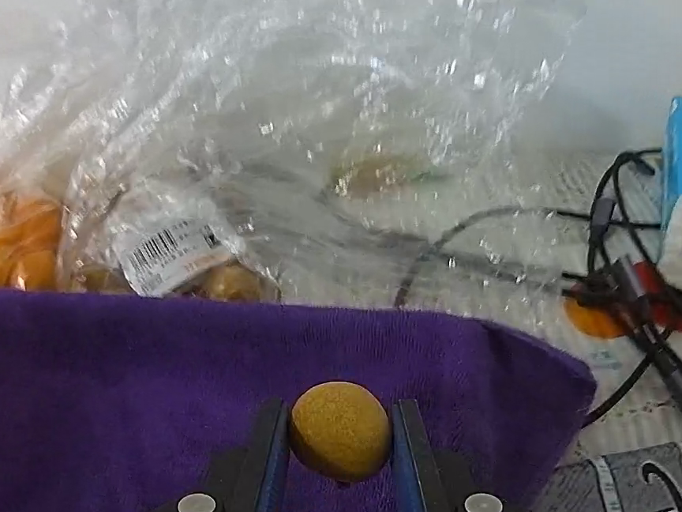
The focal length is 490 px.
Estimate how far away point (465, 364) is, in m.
0.157
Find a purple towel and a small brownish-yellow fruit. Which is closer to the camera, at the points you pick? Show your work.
Purple towel: at (77, 413), depth ≈ 19.0 cm
Small brownish-yellow fruit: at (340, 427), depth ≈ 10.6 cm
Comparison: 10.6 < 19.0
Closer: small brownish-yellow fruit
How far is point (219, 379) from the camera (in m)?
0.190
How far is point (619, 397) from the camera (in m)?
0.176
